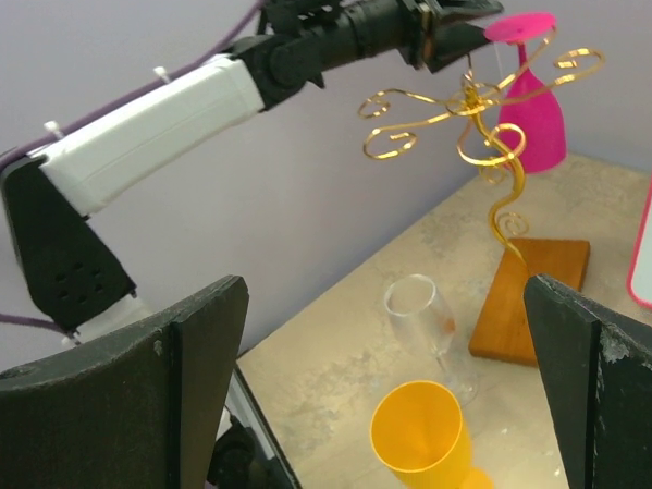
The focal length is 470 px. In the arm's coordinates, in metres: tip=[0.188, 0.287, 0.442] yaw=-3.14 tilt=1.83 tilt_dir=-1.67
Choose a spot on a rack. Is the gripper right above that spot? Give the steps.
Rack: at (480, 108)
Where the gripper would land: below the picture
Offset right in the picture ~ 0.060 m
Offset up in the picture ~ 0.348 m
Picture right, in the arm's axes = (cos(yaw), sin(yaw)) = (cos(-3.14), sin(-3.14)) = (-1.000, -0.002)
Picture up, in the arm's axes = (-sin(yaw), cos(yaw)) = (0.002, -1.000)
Move = offset right * picture right + offset up * picture up = 0.060 * (-1.000, -0.002) + 0.348 * (0.002, -1.000) = (-0.059, -0.348) m
Target = tip + move = (0.188, 0.287) + (-0.059, -0.348) = (0.129, -0.061) m
Distance to move = sqrt((-0.059)**2 + (-0.348)**2) = 0.353 m
Lined up (within 0.02 m)? 0.353 >= 0.02, so no
